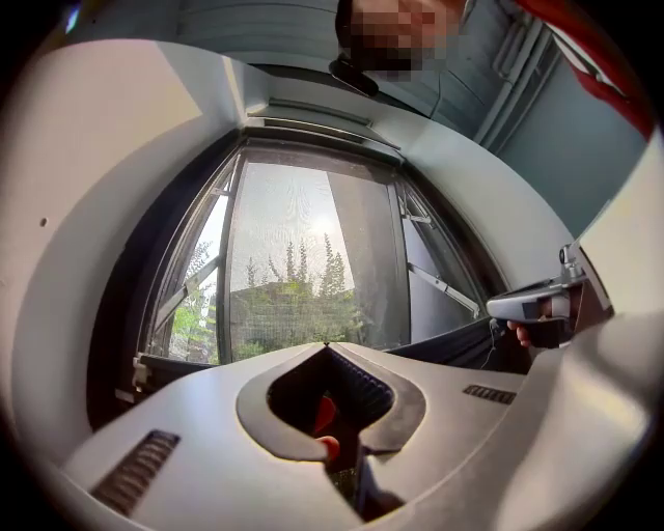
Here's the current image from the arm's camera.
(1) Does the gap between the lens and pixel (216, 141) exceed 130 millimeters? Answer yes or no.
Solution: Yes.
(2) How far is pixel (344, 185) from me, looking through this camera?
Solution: It's about 628 millimeters away.
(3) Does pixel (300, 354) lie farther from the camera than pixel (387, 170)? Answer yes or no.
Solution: No.
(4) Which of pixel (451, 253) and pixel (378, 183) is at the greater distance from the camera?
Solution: Pixel (378, 183), I'd say.
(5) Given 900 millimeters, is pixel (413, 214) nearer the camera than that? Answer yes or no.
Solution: Yes.
